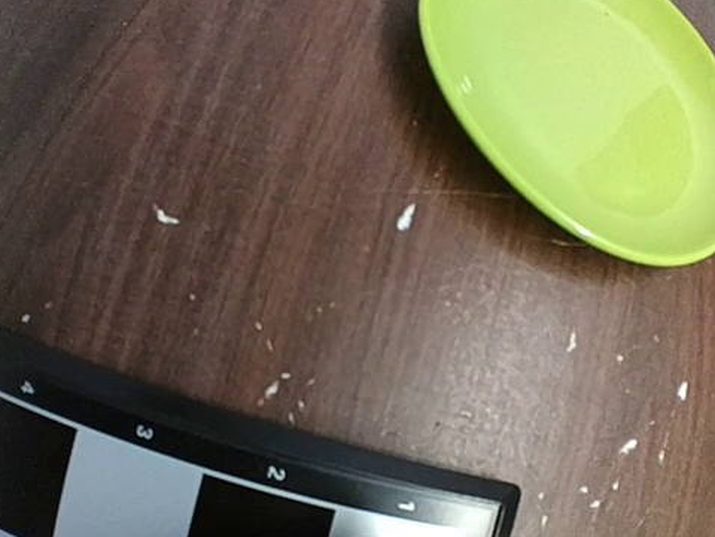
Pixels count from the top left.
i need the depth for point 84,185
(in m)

Roughly 0.131 metres.

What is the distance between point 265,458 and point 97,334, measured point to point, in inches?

About 2.2 inches apart.

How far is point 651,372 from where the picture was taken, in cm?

Point 651,372 sits about 14.9 centimetres away.

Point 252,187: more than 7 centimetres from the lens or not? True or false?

true

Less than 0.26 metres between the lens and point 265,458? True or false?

true

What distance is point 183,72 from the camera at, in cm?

Maybe 14.6 centimetres.

